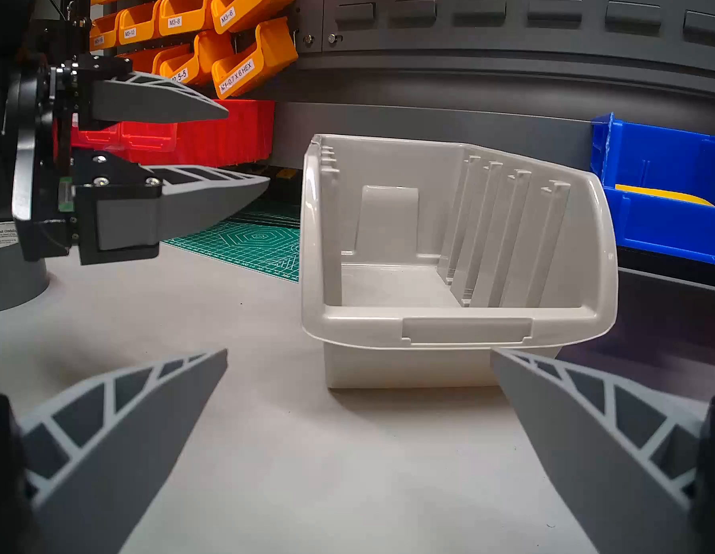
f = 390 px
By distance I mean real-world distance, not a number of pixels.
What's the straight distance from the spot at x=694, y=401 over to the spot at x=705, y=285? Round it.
About 27cm apart.
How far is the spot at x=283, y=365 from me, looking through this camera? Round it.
Roughly 24cm.
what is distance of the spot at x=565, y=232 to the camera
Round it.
Estimated at 20cm.
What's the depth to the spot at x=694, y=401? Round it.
The depth is 21cm.
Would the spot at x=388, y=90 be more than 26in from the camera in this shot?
no
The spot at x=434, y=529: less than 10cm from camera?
no
